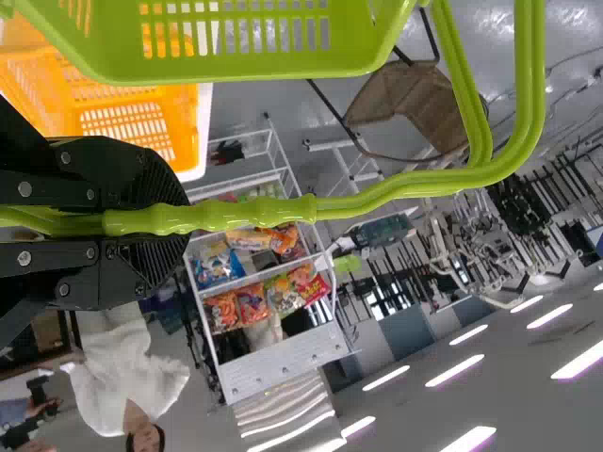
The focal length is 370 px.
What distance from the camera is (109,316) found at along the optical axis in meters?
2.194

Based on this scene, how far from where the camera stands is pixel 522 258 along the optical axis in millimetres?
3629

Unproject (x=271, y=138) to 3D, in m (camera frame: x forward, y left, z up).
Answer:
(2.410, 0.188, 0.544)

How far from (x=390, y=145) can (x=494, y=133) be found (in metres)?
1.541

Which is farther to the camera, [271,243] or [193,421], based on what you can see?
[193,421]

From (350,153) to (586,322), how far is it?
515.5 centimetres

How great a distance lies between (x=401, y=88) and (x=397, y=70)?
17.6 cm

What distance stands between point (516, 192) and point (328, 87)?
117.91 inches

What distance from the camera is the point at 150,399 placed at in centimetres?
219.3

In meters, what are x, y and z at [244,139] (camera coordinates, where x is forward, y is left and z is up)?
(2.273, 0.345, 0.508)

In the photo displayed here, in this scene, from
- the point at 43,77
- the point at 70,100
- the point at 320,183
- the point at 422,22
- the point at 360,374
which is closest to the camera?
the point at 43,77

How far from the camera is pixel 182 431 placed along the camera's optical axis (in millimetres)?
3831

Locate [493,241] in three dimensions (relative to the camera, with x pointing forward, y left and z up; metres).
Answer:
(3.488, -1.824, -0.182)

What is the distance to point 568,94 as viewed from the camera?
12.903 ft

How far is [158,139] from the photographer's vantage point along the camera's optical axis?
81.3 centimetres

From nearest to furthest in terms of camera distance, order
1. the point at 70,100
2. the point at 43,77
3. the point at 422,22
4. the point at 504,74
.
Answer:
1. the point at 43,77
2. the point at 70,100
3. the point at 422,22
4. the point at 504,74

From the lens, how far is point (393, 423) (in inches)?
194.43

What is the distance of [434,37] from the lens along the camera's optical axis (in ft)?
6.865

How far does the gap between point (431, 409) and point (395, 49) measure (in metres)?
4.800

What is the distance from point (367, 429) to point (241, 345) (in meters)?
2.718

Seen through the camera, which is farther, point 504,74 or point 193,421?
point 193,421

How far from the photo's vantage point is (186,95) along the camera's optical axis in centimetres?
64.8
